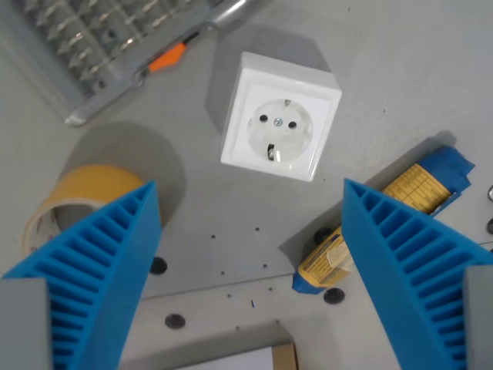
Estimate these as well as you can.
**Loading items starting from the right side of the image, is the tape roll loaded before or after the white socket?**
after

**If a line-scan sensor read this frame column by column starting from the right edge, which would it capture first, the white socket or the tape roll?**
the white socket

